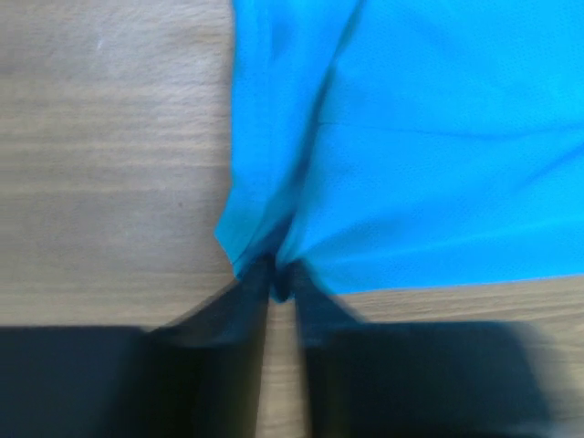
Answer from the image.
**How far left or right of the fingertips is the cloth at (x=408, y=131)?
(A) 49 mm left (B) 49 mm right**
(B) 49 mm right

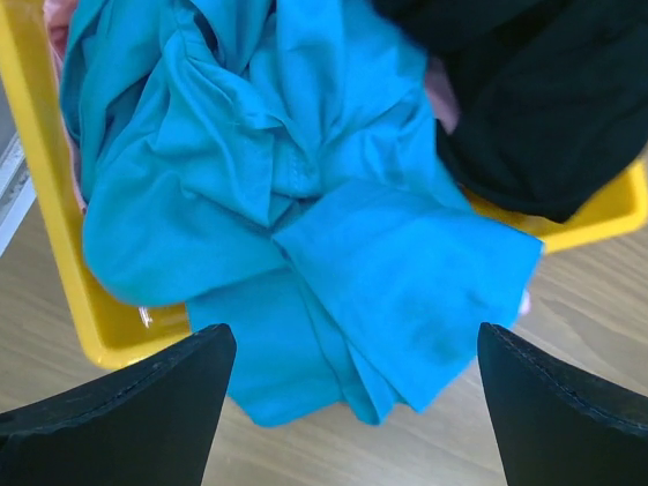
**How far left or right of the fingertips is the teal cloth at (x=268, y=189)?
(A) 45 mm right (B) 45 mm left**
(B) 45 mm left

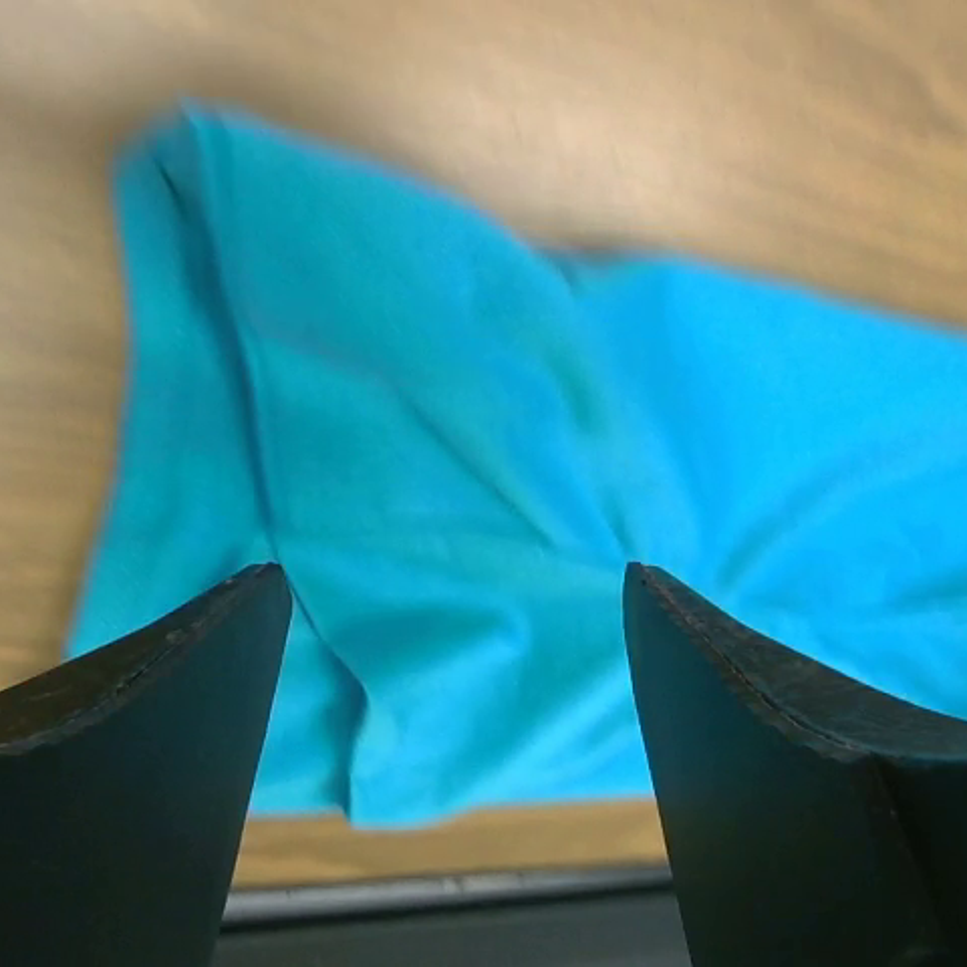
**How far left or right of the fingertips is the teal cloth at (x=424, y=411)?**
11 mm left.

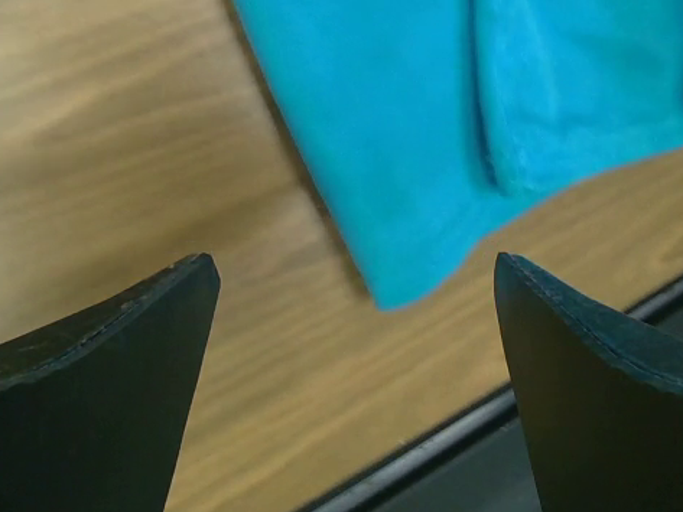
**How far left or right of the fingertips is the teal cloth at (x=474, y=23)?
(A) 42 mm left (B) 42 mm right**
(B) 42 mm right

